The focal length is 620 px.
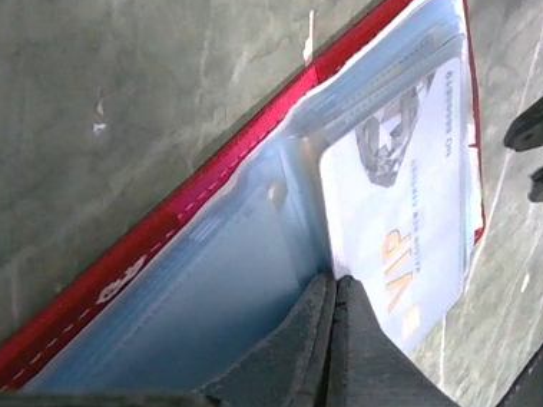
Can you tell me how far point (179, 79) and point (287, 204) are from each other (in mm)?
36

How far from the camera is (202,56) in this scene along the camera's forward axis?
109mm

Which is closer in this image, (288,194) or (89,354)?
(89,354)

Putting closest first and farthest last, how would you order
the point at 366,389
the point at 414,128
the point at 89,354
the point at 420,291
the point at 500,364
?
the point at 366,389
the point at 89,354
the point at 414,128
the point at 420,291
the point at 500,364

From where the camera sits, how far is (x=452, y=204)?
0.581 ft

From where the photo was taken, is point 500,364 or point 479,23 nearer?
point 479,23

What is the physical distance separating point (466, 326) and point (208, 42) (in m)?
0.185

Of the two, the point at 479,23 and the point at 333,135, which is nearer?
the point at 333,135

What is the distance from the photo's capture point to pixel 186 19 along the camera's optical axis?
0.104 meters

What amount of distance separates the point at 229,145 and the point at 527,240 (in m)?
0.212

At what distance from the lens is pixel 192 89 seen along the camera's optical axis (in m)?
0.109

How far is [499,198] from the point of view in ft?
0.781

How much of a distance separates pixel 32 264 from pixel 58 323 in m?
0.011

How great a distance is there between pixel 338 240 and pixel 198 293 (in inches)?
1.48

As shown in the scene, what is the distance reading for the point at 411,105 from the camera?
5.84 inches

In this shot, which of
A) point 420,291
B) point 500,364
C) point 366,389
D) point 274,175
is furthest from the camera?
point 500,364

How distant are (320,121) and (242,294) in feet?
0.128

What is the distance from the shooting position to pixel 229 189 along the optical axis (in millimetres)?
119

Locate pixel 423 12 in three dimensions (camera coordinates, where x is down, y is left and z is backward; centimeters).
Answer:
(-4.7, -3.8, -15.0)

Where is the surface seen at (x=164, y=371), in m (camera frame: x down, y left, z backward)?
(0.031, 0.019, -0.117)

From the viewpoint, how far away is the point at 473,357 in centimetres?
26.8

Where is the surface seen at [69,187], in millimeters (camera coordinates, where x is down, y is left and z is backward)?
(-2, 29, -97)

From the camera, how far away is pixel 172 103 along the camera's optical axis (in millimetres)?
107
